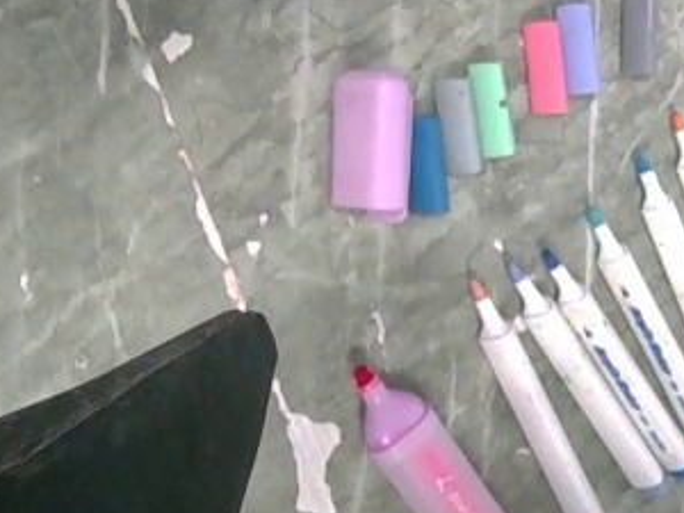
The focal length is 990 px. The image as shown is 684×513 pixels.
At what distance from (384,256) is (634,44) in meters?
0.116

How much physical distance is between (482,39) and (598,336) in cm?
11.0

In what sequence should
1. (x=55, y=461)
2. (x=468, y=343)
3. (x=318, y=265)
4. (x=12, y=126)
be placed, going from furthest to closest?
(x=468, y=343)
(x=318, y=265)
(x=12, y=126)
(x=55, y=461)

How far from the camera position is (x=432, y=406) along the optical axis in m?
0.320

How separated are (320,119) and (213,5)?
44 mm

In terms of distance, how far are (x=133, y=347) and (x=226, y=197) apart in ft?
0.158

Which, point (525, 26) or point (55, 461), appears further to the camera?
point (525, 26)

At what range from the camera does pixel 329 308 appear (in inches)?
12.23

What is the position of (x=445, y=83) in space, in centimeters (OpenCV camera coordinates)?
(3.3, -5.4, 30.6)

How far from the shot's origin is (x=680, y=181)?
1.150ft

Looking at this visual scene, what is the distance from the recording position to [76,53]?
276 millimetres

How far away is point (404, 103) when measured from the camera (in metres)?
0.287

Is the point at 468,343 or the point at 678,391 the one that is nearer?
the point at 468,343

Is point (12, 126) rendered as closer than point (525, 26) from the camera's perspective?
Yes

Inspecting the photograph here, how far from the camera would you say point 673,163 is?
34.9 cm

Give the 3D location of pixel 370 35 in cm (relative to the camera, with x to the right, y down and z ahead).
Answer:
(0.9, -6.7, 30.2)

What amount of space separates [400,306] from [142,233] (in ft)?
0.264

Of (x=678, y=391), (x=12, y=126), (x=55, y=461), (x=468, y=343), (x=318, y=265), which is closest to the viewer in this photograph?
(x=55, y=461)

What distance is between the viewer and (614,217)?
34.3cm

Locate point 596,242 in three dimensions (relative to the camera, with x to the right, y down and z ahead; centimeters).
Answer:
(9.0, -0.5, 34.2)

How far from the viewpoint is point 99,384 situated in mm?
120

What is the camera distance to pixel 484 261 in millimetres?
327
